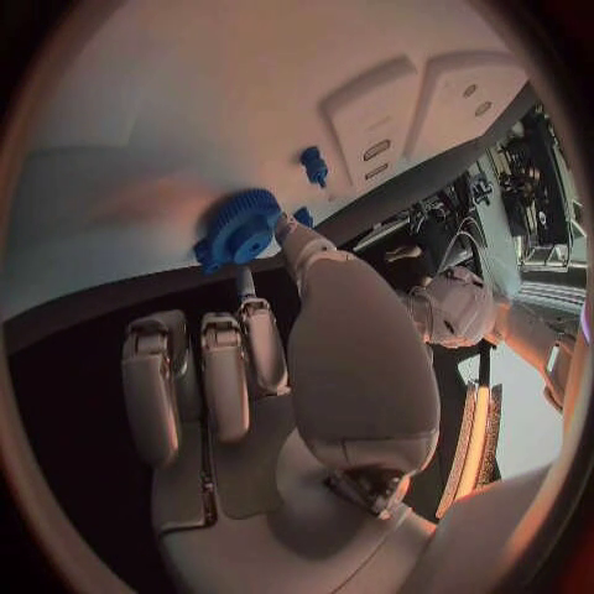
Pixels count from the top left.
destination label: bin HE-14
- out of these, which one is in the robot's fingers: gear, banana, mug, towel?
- gear
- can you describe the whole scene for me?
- a robot hand with pale grey fingers is holding a blue gear against the edge of a white surface. another small blue part sits on the surface near some pale molded pieces with slots. off to the right there's another robot arm and a cluttered, dark background with some equipment.
- Tell me the distance from the camera to the blue toothed gear at pixel 238,228. (Unit: meters)
- 0.117 m.
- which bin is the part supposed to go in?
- it should go in bin HE-14.
- which one closer to camera, the point at 198,197 or the point at 155,293?
- The point at 198,197.
- Camera-to-point at pixel 311,165 range? (Unit: meters)
- 0.099 m.
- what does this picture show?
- a robot hand gripping a blue toothed gear at the edge of a white surface, with another small blue part nearby.
